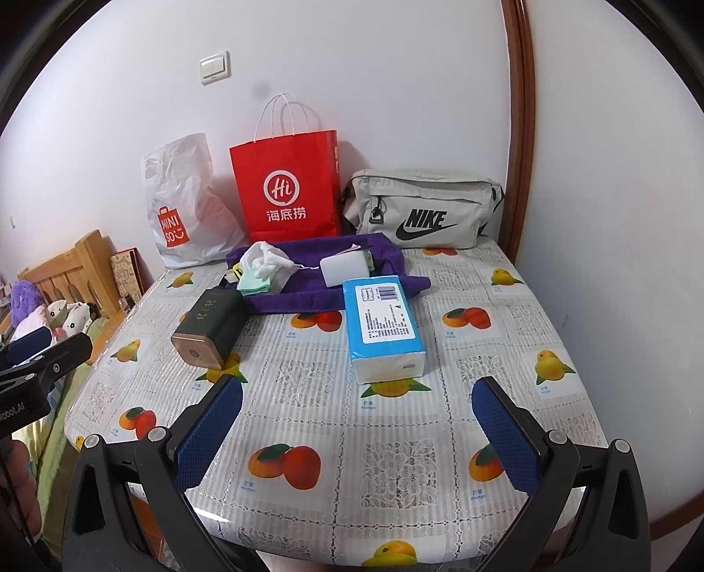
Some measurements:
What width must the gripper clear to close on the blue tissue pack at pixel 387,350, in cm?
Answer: 8.7 centimetres
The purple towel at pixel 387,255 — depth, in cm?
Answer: 51.9 centimetres
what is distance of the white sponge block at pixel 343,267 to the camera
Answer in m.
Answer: 0.471 metres
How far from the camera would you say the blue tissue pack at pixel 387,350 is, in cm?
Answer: 30.6 centimetres
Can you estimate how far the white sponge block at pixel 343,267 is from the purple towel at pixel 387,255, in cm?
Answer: 10.0 centimetres
